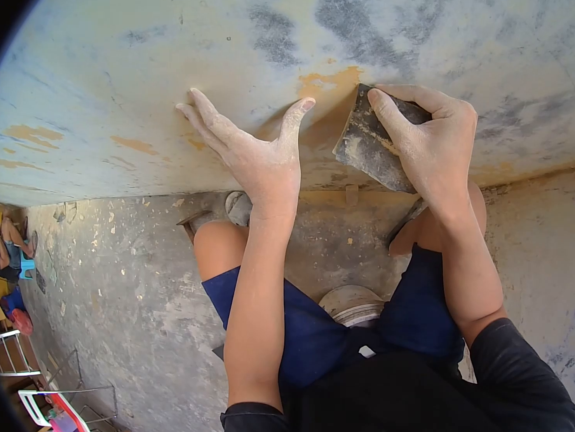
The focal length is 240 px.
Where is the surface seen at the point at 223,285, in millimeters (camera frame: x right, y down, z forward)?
(-96, 100, 334)

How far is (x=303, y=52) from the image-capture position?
171mm

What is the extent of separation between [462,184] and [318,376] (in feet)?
1.155

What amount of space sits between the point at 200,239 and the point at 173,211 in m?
0.671

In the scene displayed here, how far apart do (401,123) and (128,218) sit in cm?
116.7

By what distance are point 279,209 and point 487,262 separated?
263 millimetres

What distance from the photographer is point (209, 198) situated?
2.984 ft

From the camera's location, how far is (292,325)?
35.1cm

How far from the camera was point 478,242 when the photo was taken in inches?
7.72

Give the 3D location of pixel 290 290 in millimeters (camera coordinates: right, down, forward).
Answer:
(2, 127, 397)

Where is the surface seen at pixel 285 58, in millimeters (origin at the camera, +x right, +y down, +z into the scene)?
(-8, -139, 180)

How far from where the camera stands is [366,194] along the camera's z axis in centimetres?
82.8

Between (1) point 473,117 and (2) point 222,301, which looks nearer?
(1) point 473,117

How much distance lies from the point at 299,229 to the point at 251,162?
639 millimetres

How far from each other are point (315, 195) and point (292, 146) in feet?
1.913

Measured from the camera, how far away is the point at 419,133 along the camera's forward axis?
170 mm

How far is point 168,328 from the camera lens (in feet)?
2.997

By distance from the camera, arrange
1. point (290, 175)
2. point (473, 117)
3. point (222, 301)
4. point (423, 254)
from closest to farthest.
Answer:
point (473, 117), point (290, 175), point (222, 301), point (423, 254)

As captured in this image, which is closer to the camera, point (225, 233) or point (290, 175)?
point (290, 175)

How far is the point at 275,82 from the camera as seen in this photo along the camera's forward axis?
220 millimetres

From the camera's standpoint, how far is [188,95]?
0.739 ft

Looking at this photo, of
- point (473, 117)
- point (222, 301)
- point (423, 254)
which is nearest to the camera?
point (473, 117)

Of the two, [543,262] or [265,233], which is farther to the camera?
[543,262]
